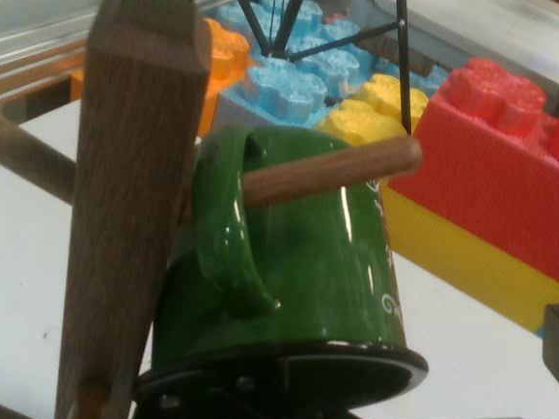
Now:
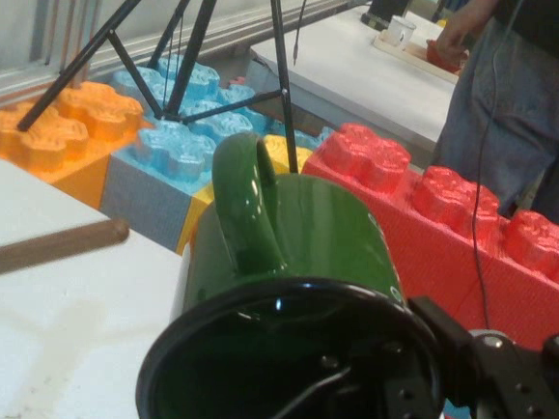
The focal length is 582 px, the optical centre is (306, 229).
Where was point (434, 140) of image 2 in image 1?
[557, 80]
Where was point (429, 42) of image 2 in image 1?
out of view
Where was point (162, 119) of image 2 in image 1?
[269, 56]
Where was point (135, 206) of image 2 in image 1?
hidden
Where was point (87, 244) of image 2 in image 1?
[375, 170]
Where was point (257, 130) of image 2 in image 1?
[362, 70]
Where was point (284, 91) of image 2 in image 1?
[401, 22]
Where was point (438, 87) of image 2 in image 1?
[554, 23]
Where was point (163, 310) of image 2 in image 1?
hidden
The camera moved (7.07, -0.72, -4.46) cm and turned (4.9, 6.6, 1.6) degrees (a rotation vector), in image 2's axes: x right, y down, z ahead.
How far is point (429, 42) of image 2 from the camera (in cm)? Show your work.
Match in image 1: out of view, so can't triangulate
Depth ~ 188.2 cm
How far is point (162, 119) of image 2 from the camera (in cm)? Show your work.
Match in image 1: (269, 56)
Lens distortion: small
With the camera's turn undone = (269, 56) rotated by (-4.9, -6.6, -1.6) degrees = (198, 109)
Shift in x = 198 - 162 = 36 px
Pixels from centre = 198 - 306 = -108 px
Depth = (focal length * move right - pixels from centre * move ahead) / shift = (582 * 7.07 - (-108) * (-4.46)) / 36 = (4114.74 - 481.68) / 36 = 3633.06 / 36 = 100.9 cm
